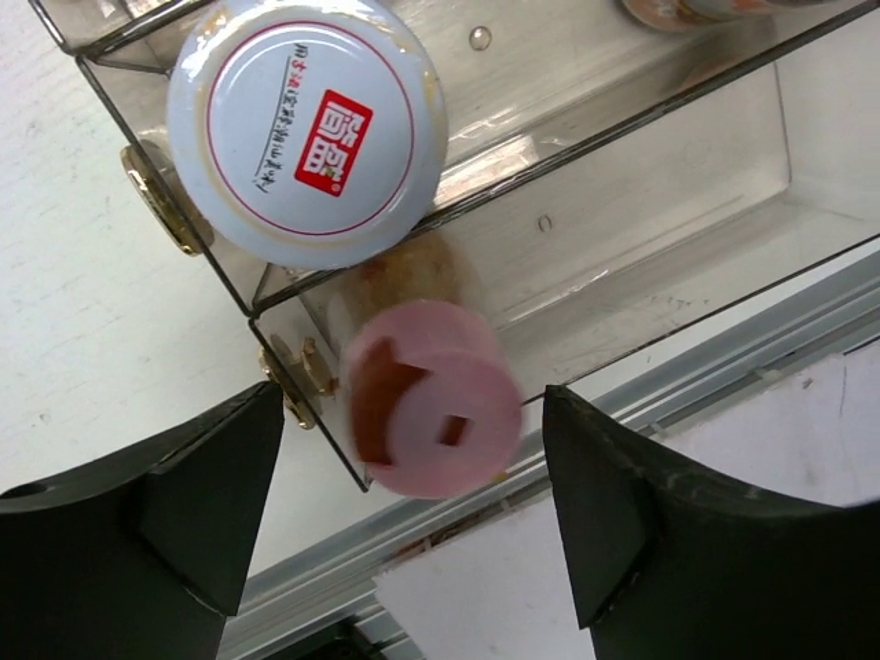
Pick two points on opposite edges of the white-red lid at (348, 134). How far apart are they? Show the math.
Physical span ≈ 6.0 cm
Edge pixels: (169, 134), (446, 134)
Span in pixels = 446 - 169 = 277 px
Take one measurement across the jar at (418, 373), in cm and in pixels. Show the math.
Physical span ≈ 4.2 cm
Edge pixels: (346, 402), (497, 342)
Span in pixels = √((497 - 346)² + (402 - 342)²) = 162 px
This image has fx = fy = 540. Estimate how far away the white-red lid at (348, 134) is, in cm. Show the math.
Distance from the camera = focal length × physical span / span in pixels = 540 × 6.0 / 277 = 11.7 cm
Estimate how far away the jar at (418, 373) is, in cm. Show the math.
Distance from the camera = focal length × physical span / span in pixels = 540 × 4.2 / 162 = 14.0 cm
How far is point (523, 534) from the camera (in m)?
0.30
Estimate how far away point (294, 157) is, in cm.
11.8
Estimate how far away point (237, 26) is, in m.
0.11
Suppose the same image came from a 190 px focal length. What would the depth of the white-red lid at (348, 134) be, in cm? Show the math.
Distance from the camera = focal length × physical span / span in pixels = 190 × 6.0 / 277 = 4.1 cm
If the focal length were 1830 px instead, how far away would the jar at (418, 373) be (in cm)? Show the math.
Distance from the camera = focal length × physical span / span in pixels = 1830 × 4.2 / 162 = 47.4 cm
